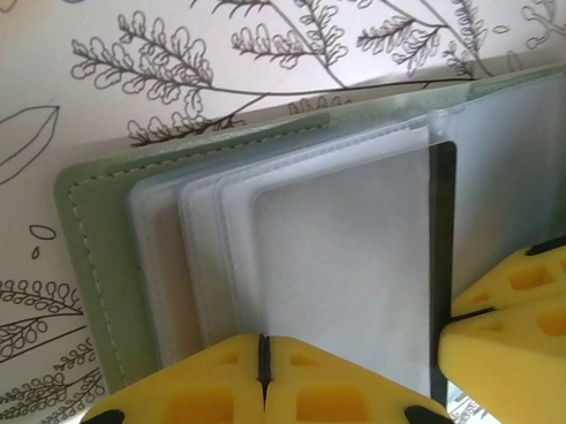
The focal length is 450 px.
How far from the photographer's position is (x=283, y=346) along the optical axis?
8.5 centimetres

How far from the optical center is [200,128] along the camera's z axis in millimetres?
87

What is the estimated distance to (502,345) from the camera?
0.366 ft

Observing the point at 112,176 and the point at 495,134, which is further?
the point at 495,134

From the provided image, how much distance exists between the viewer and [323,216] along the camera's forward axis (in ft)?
0.335

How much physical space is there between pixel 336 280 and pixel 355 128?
0.036m

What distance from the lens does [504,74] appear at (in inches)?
5.16

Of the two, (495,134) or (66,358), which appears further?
(495,134)

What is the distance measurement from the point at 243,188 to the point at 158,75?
0.026m

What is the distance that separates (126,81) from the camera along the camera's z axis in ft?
0.252

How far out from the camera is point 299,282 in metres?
0.103

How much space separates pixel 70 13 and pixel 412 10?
0.252 ft

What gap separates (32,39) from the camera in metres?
0.068

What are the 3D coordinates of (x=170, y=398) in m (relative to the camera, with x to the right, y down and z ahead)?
(-0.018, 0.029, 0.070)

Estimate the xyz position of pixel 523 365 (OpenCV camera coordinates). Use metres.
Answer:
(0.056, 0.036, 0.108)

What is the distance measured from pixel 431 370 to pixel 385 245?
0.166ft

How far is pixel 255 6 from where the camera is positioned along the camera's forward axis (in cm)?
8.6

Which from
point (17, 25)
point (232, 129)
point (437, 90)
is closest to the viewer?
point (17, 25)

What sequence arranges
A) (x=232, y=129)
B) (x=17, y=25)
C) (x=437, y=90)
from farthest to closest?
(x=437, y=90) → (x=232, y=129) → (x=17, y=25)

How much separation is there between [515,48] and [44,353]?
0.142 meters

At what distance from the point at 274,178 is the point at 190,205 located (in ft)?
0.061

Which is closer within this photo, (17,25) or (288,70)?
(17,25)

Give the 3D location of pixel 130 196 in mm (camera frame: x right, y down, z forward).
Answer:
(-28, -3, 80)
